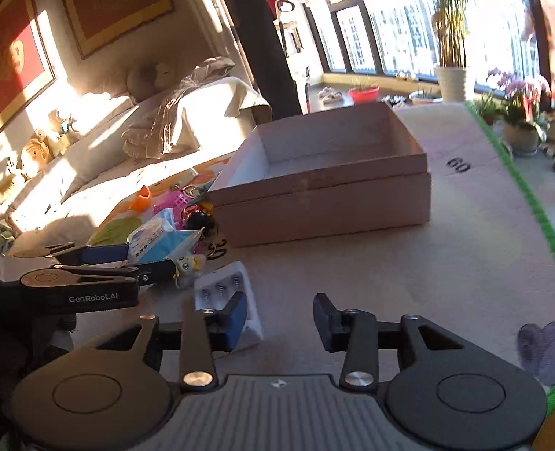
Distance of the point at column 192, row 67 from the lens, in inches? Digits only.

54.7

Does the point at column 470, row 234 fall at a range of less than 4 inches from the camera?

No

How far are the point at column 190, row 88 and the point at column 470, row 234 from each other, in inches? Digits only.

43.1

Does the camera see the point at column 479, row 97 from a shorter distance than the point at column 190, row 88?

No

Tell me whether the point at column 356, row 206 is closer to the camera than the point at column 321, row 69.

Yes

